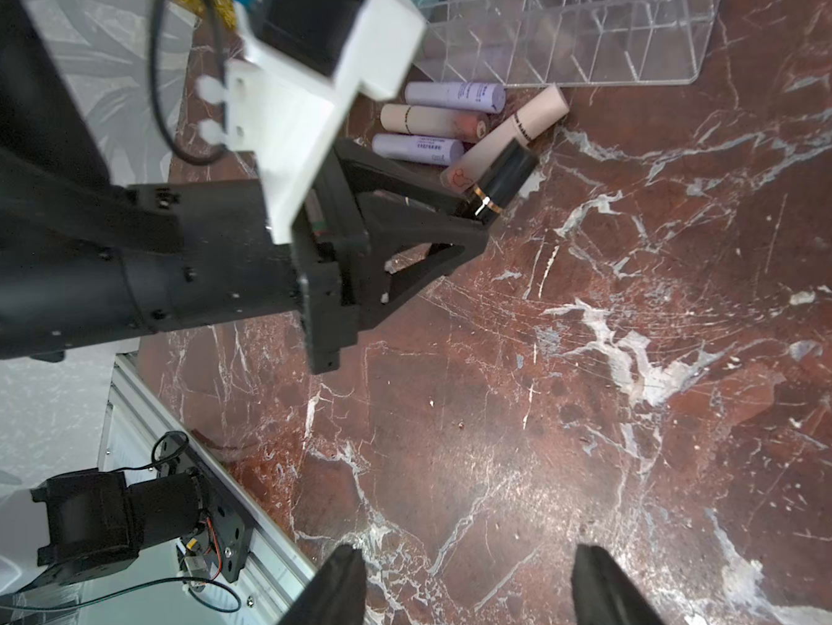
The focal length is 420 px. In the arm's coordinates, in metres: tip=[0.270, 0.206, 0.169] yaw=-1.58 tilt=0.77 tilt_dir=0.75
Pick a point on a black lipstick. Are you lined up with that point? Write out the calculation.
Black lipstick: pixel (504, 180)
Where the gripper would land, going straight down: (631, 439)
Error right in the picture ≈ -0.055 m
Error up in the picture ≈ 0.132 m
Picture right, in the arm's axes = (cos(yaw), sin(yaw)) = (cos(-1.58), sin(-1.58)) = (-0.009, -1.000)
Picture up, in the arm's axes = (-sin(yaw), cos(yaw)) = (1.000, -0.009)
Move = error right · picture right + error up · picture up = -0.055 · (-0.009, -1.000) + 0.132 · (1.000, -0.009) = (0.132, 0.054) m
Goal = tip + move = (0.270, 0.206) + (0.132, 0.054) = (0.402, 0.260) m
Distance to move = √(0.132² + 0.054²) = 0.143 m
Lined up (within 0.02 m)? 0.143 ≥ 0.02, so no
